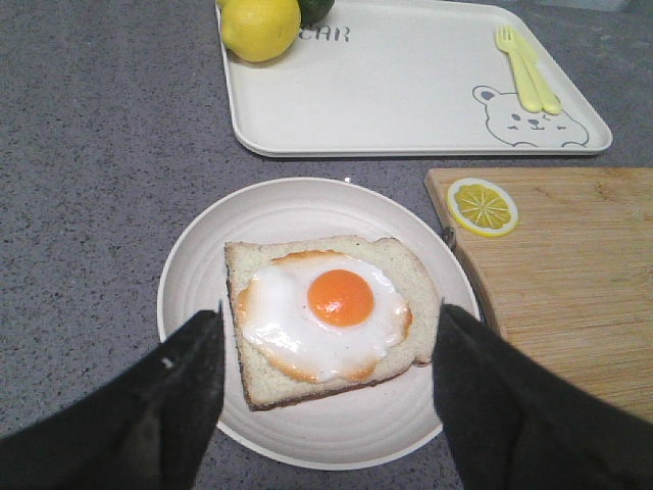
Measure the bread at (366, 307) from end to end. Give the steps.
Real size ≈ 13.5 cm
Endpoints: (233, 328), (439, 297)
Size in pixels = √((439 − 233)² + (328 − 297)²) = 208 px
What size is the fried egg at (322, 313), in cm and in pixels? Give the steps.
Real size ≈ 8.8 cm
Endpoints: (269, 265), (376, 363)
Size in pixels = √((376 − 269)² + (363 − 265)²) = 145 px
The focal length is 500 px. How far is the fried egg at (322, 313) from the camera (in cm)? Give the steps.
Distance = focal length × real size ÷ size in pixels = 500 × 8.8 ÷ 145 = 30.3 cm
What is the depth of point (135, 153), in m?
0.39
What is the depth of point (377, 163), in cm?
43.4
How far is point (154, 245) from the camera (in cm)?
34.0
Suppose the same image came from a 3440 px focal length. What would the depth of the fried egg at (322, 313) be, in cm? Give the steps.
Distance = focal length × real size ÷ size in pixels = 3440 × 8.8 ÷ 145 = 208.8 cm
